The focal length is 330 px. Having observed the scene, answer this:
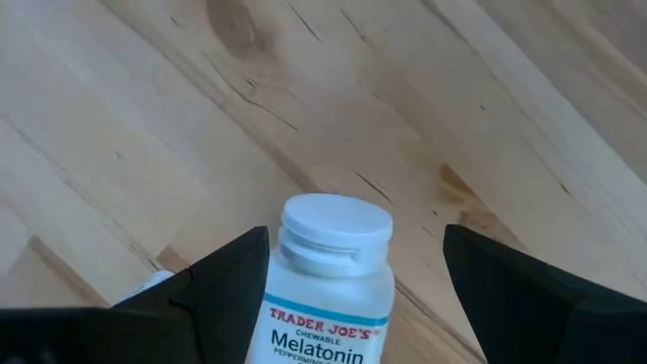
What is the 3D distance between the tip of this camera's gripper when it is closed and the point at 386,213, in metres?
0.019

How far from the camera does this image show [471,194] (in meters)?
0.127

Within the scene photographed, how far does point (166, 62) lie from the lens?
5.34 inches

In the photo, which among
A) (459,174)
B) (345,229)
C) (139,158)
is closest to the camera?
(345,229)

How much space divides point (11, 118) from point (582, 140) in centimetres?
24.7

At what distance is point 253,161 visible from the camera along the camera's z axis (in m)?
0.140

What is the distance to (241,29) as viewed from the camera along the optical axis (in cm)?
12.7

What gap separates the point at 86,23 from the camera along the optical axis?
138mm

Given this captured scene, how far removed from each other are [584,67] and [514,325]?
0.302 ft

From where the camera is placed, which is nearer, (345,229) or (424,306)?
(345,229)

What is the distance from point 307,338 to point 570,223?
0.348 ft

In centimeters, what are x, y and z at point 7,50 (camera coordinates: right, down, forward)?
(-14.7, -6.0, 14.8)

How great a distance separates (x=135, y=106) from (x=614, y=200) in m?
0.195

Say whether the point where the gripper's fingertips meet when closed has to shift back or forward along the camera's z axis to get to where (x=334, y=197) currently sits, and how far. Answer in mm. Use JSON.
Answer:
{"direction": "forward", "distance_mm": 23}

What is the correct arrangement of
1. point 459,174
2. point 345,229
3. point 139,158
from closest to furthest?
point 345,229 < point 459,174 < point 139,158

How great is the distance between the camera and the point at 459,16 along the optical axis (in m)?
0.113

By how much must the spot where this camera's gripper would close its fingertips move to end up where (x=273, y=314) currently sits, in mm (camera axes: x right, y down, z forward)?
(-30, 26, 0)

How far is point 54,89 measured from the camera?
5.84 inches

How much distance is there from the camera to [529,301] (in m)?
0.068

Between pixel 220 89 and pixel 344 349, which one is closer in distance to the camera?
pixel 344 349

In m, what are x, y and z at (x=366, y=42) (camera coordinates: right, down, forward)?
(0.013, -0.052, 0.120)

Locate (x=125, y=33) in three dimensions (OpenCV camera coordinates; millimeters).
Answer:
(-86, -62, 136)

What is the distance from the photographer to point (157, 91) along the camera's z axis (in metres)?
0.140

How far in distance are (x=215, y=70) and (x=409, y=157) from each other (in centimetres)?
8.6

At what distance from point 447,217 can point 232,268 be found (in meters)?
0.090

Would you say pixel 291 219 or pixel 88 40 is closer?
pixel 291 219

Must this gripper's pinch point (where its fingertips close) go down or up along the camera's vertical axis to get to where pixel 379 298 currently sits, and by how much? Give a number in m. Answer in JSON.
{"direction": "down", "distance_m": 0.020}
